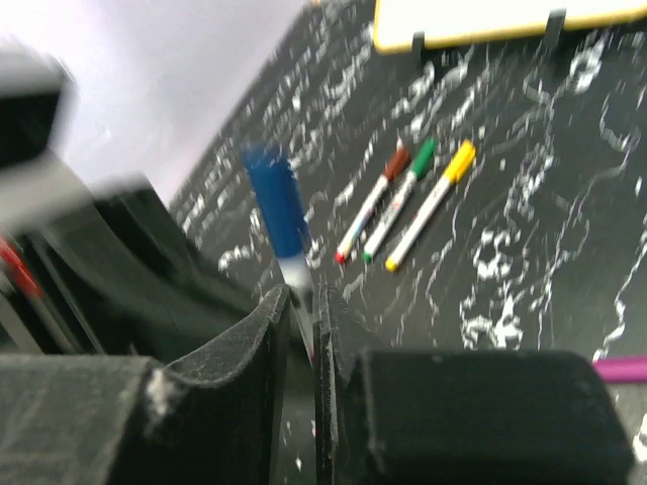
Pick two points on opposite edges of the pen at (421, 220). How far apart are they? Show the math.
Actual size ≈ 14.1 cm
Edge pixels: (389, 270), (472, 145)
Size in the image = sqrt((472 - 389)^2 + (270 - 145)^2) = 150 px
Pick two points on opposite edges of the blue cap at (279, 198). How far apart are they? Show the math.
Actual size ≈ 1.4 cm
Edge pixels: (259, 205), (298, 192)
Size in the image = sqrt((298 - 259)^2 + (205 - 192)^2) = 41 px
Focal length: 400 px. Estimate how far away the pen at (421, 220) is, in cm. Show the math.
Depth = focal length * actual size / size in the image = 400 * 14.1 / 150 = 37.6 cm
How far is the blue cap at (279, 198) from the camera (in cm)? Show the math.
Depth = focal length * actual size / size in the image = 400 * 1.4 / 41 = 13.7 cm
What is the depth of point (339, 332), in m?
0.094
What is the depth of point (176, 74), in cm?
68.7
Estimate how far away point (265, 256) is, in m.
0.487
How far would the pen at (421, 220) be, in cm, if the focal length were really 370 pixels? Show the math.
Depth = focal length * actual size / size in the image = 370 * 14.1 / 150 = 34.8 cm
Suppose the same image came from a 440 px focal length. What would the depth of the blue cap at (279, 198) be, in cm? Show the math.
Depth = focal length * actual size / size in the image = 440 * 1.4 / 41 = 15.0 cm
